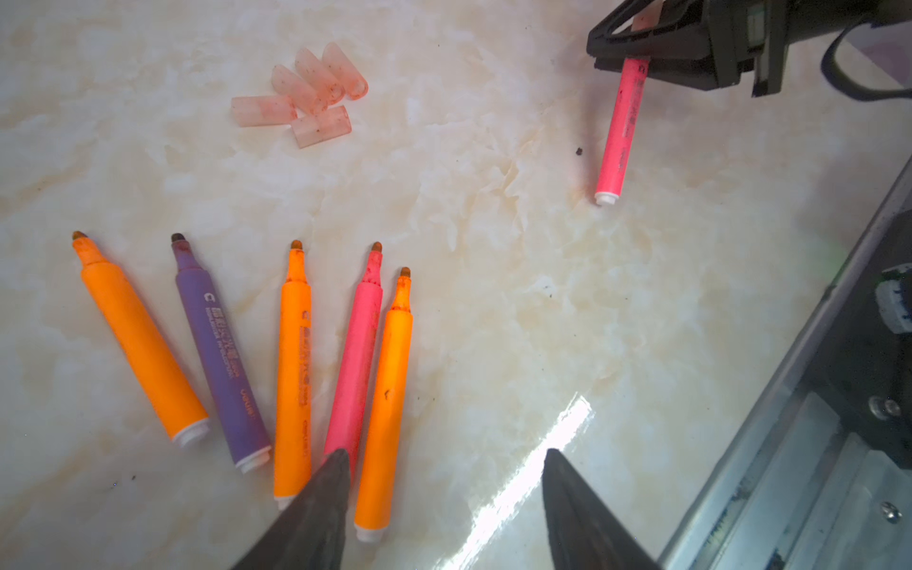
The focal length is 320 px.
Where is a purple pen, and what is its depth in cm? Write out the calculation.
Location: (226, 376)
Edge pixels: (178, 233), (256, 467)
Span in pixels = √((256 - 178)² + (467 - 233)²) = 247 px
True span ≈ 12.2 cm
Depth = focal length × true span / span in pixels = 320 × 12.2 / 247 = 15.8 cm
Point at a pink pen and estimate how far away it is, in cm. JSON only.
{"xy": [346, 420], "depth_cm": 15.3}
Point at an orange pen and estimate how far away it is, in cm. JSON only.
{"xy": [378, 473], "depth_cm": 14.7}
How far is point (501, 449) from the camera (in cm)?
16.9
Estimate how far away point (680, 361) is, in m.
0.198
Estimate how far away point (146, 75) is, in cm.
21.1
